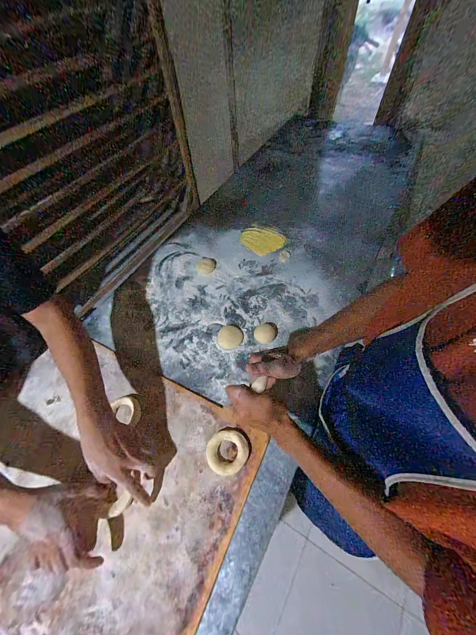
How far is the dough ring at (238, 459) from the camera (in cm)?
45.9
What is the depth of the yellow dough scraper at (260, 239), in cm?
77.1
